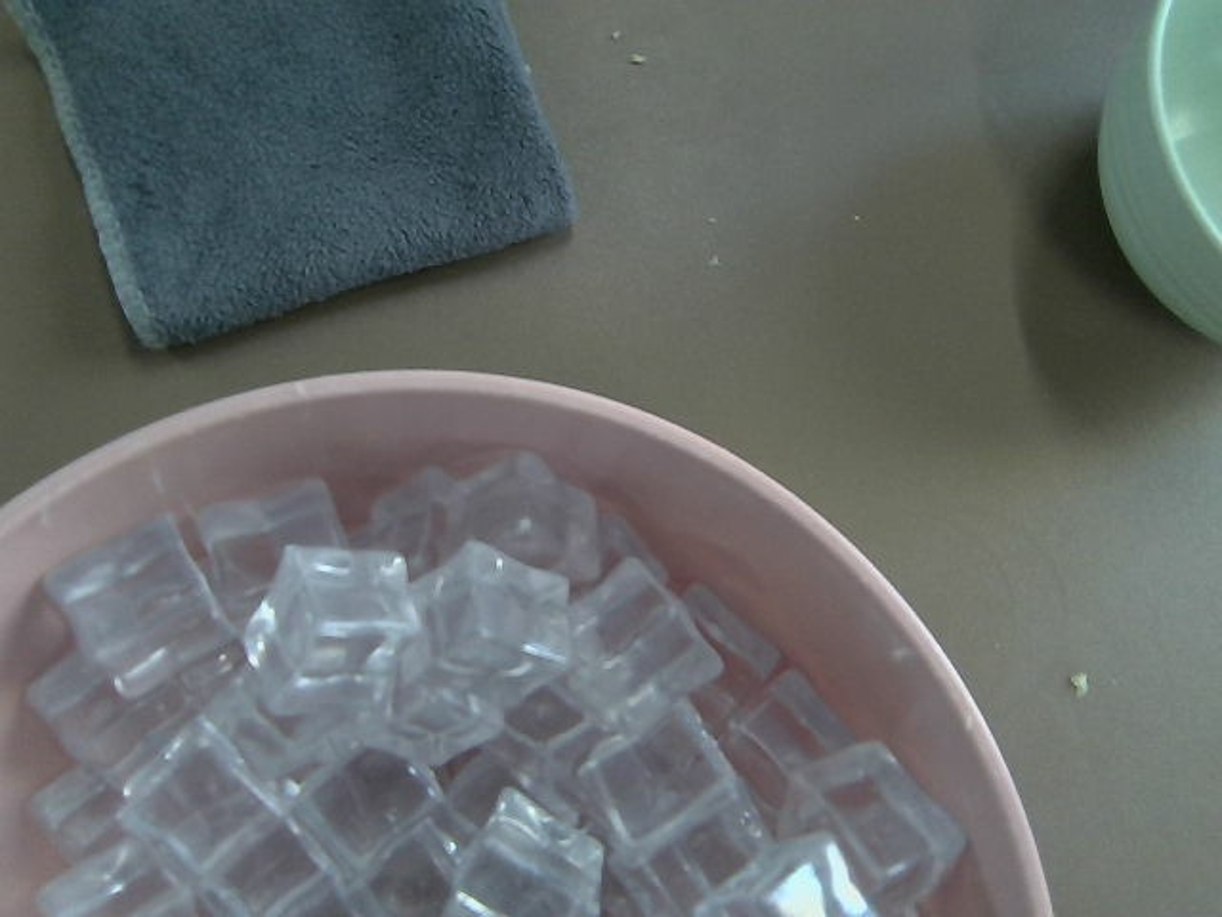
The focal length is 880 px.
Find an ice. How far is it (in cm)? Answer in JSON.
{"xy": [138, 602], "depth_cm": 15.8}
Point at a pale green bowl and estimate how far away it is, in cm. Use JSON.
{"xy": [1159, 134], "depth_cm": 21.6}
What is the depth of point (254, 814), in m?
0.166
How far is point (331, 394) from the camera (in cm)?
14.3
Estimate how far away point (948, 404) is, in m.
0.261
